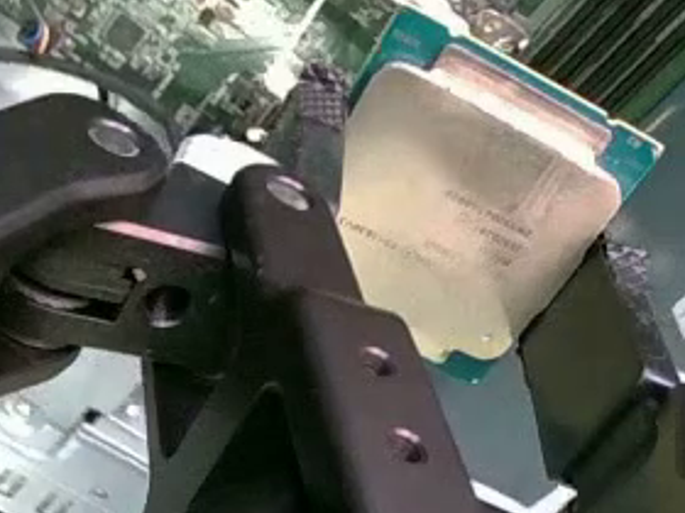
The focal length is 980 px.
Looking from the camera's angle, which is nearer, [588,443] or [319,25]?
[588,443]

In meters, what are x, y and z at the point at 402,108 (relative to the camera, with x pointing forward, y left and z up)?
(0.137, -0.009, 0.021)

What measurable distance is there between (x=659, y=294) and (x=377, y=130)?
0.561 feet

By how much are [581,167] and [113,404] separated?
0.23 meters

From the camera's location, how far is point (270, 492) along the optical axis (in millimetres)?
77

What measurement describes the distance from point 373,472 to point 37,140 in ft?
0.17

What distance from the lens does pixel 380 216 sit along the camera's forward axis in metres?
0.15

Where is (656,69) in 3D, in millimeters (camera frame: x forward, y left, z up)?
(339, -110, 66)

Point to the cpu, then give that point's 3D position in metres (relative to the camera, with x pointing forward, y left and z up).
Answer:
(470, 225), at (0.146, -0.019, 0.005)

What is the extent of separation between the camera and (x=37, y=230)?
0.09 metres

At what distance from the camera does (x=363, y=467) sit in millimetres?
73

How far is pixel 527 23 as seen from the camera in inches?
13.21

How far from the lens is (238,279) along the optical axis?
100 millimetres

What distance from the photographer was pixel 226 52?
0.35 meters

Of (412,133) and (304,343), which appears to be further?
(412,133)

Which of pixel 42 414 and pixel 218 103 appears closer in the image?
pixel 42 414

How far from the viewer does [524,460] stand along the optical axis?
11.05 inches
